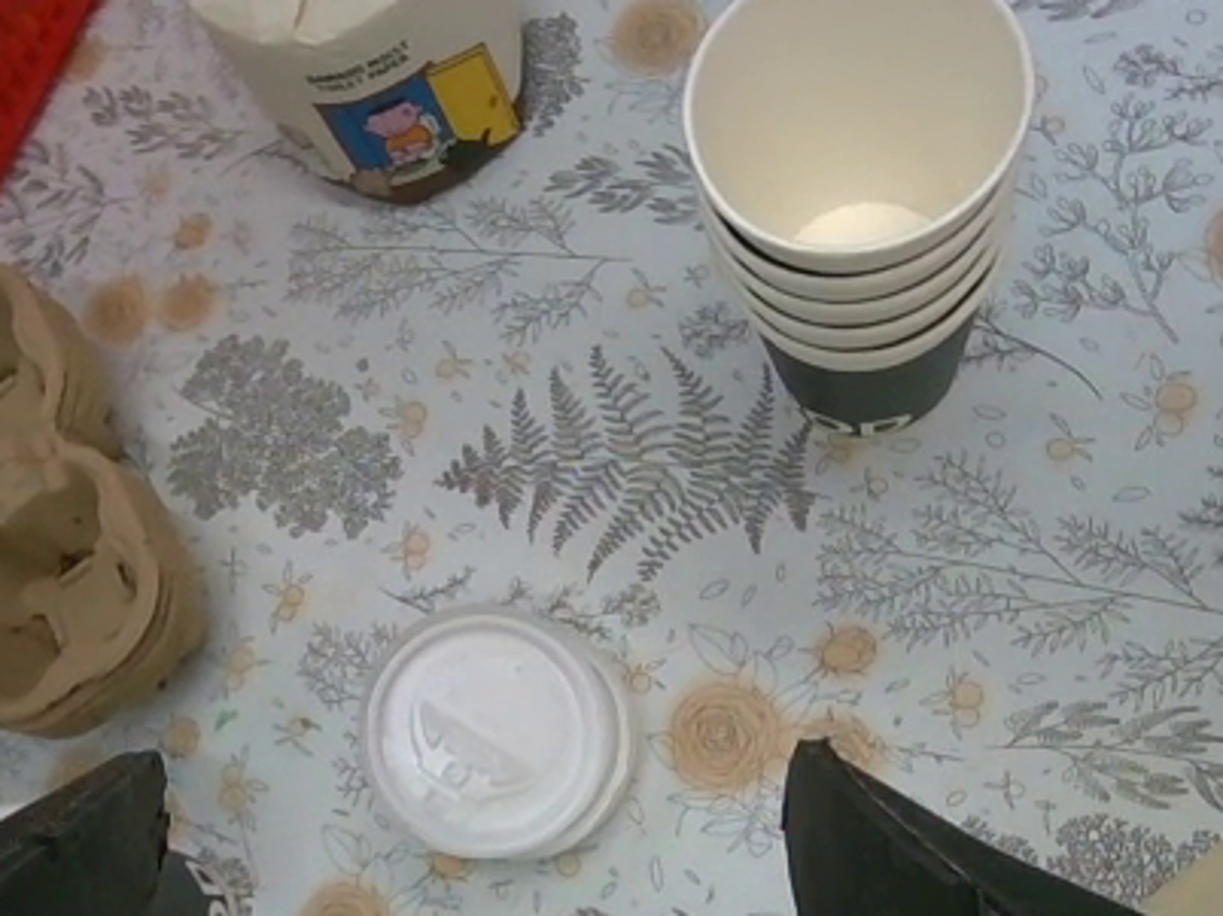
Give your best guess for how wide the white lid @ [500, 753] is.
0.099 m
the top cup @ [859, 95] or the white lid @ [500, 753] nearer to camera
The top cup
